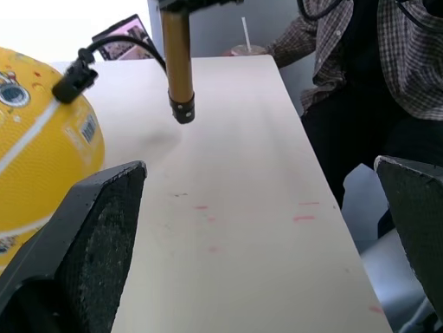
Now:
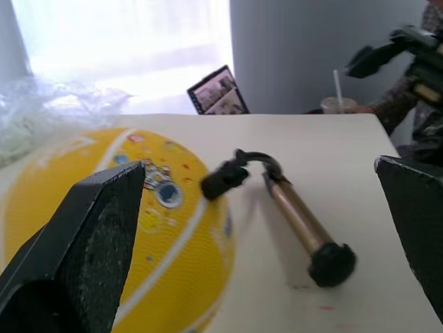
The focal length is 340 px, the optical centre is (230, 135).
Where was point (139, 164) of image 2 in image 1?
on the gripper
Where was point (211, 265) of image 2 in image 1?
[67, 162]
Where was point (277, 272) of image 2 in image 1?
[159, 185]
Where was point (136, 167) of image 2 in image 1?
on the gripper
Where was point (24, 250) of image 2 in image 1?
on the gripper
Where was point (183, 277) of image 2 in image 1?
[34, 170]
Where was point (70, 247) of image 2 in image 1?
on the gripper
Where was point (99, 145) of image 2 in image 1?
out of view
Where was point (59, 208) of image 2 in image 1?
on the gripper
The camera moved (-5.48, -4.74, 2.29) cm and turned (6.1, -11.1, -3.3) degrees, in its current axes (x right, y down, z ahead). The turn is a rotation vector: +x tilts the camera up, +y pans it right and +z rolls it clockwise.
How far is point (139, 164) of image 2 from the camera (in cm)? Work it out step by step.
Match in image 1: it moves with the camera, so can't triangulate
Depth ≈ 10.2 cm
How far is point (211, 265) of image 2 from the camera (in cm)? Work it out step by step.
Match in image 1: (67, 162)
Lens distortion: small
Without the rotation = (67, 162) rotated by (-6.1, 11.1, 3.3) degrees = (138, 189)
Shift in y = 189 - 265 = -76 px
Pixels from centre = 189 - 135 = 54 px
Depth = (focal length · move down - pixels from centre · move ahead) / shift = (340 · (-4.74) - 54 · 2.29) / (-76) = (-1611.6 - 123.66) / (-76) = -1735.26 / (-76) = 22.8 cm
